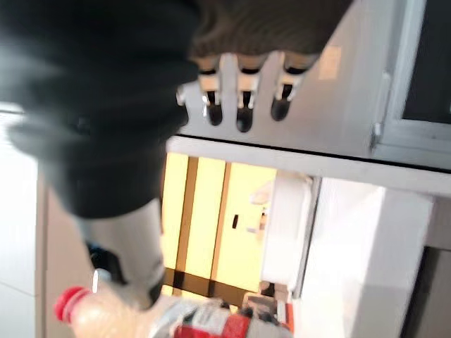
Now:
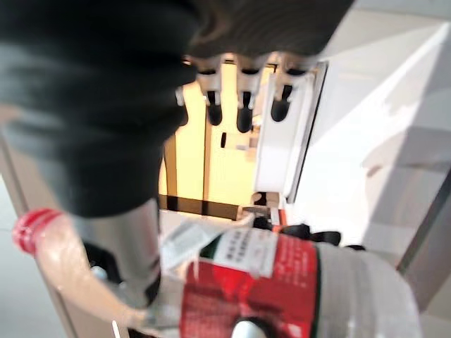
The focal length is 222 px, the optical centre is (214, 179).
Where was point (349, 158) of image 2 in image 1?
[339, 265]
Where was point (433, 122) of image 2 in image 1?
[393, 249]
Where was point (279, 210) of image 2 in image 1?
[286, 305]
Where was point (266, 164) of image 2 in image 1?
[272, 254]
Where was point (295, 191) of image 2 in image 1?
[300, 286]
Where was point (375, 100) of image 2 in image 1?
[353, 218]
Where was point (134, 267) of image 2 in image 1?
on the gripper
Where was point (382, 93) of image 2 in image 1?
[357, 214]
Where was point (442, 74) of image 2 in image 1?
[393, 212]
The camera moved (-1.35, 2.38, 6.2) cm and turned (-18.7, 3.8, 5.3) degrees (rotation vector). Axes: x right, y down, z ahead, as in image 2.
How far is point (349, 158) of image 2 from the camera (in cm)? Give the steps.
Match in image 1: (339, 265)
Lens distortion: small
Without the rotation = (339, 265) rotated by (18.7, -3.8, -5.3) degrees = (317, 177)
Parallax in x = 317 - 349 = -32 px
Pixels from centre = 317 - 214 = 103 px
Depth = (focal length * move right - pixels from centre * move ahead) / parallax = (222 * (-1.35) - 103 * 6.2) / (-32) = (-299.7 - 638.6) / (-32) = -938.3 / (-32) = 29.3 cm
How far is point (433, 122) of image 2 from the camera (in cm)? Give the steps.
Match in image 1: (393, 249)
Lens distortion: small
Without the rotation = (393, 249) rotated by (18.7, -3.8, -5.3) degrees = (366, 158)
Parallax in x = 366 - 433 = -67 px
Pixels from centre = 366 - 214 = 152 px
Depth = (focal length * move right - pixels from centre * move ahead) / parallax = (222 * (-1.35) - 152 * 6.2) / (-67) = (-299.7 - 942.4) / (-67) = -1242.1 / (-67) = 18.5 cm
